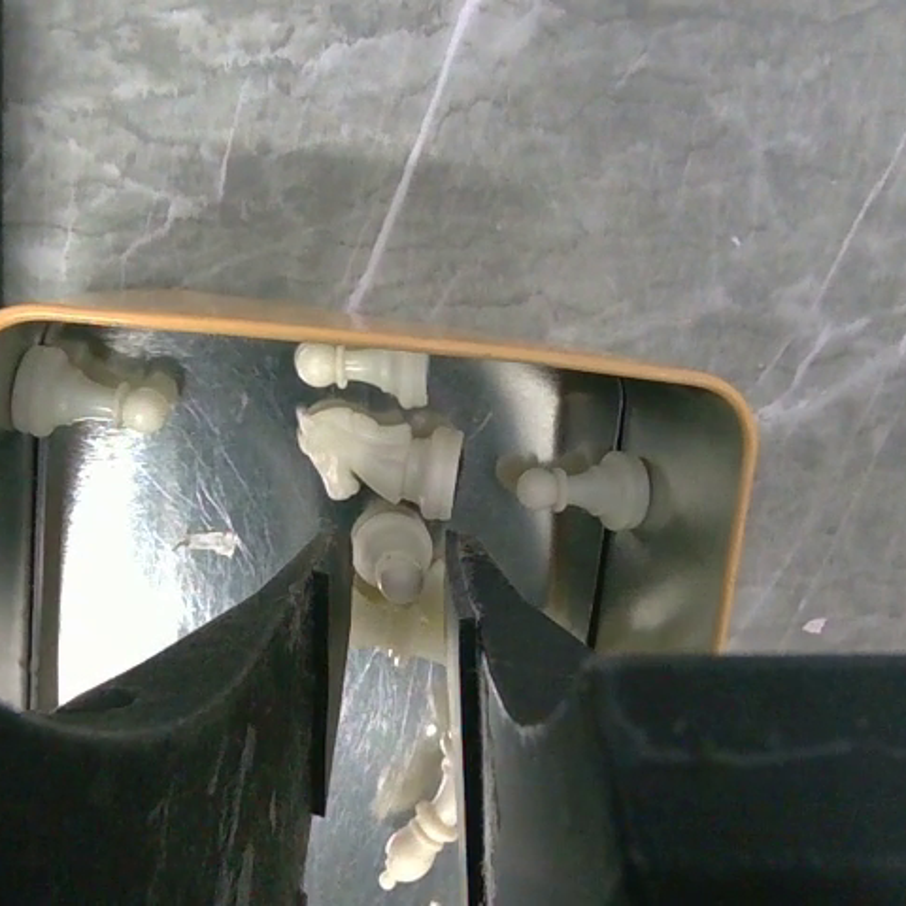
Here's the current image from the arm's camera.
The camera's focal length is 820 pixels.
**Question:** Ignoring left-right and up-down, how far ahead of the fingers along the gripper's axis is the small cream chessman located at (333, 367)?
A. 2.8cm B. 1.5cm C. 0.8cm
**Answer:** A

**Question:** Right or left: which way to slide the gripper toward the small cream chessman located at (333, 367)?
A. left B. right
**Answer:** A

